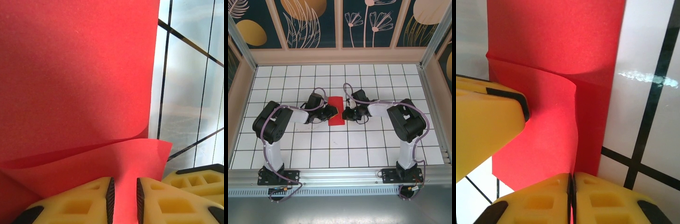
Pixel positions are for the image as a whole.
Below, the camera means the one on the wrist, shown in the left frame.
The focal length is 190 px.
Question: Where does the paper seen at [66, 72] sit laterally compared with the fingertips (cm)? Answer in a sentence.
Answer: Compared with the fingertips, the paper seen at [66, 72] sits off to the side by 2.3 cm to the left.

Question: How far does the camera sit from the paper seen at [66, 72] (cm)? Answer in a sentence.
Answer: The camera depth at the paper seen at [66, 72] is 7.3 cm.

